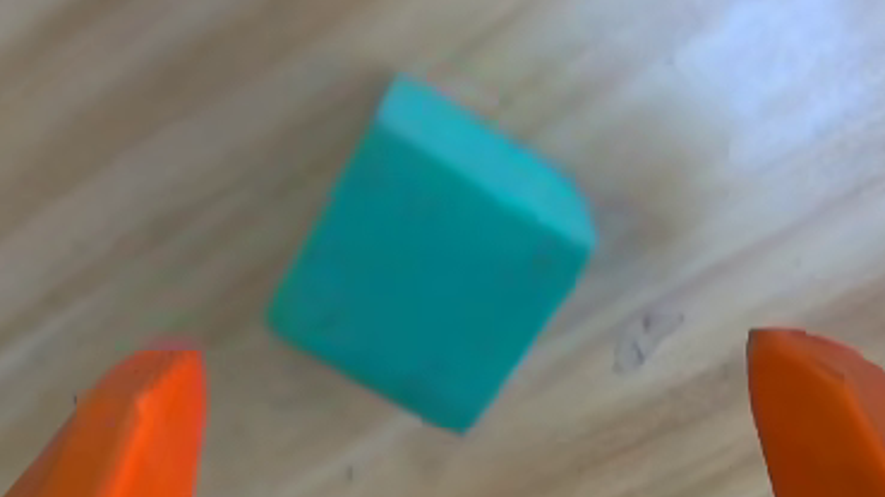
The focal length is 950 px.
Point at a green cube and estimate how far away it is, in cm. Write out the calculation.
Position in the image: (432, 253)
Edges: (329, 199), (546, 321)
Size in pixels = sqrt((546 - 329)^2 + (321 - 199)^2) = 249 px
Actual size ≈ 3.9 cm
Depth = focal length * actual size / size in pixels = 950 * 3.9 / 249 = 14.9 cm
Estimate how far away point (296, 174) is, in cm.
18.5
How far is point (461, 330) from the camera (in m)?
0.152
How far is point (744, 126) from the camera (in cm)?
17.5
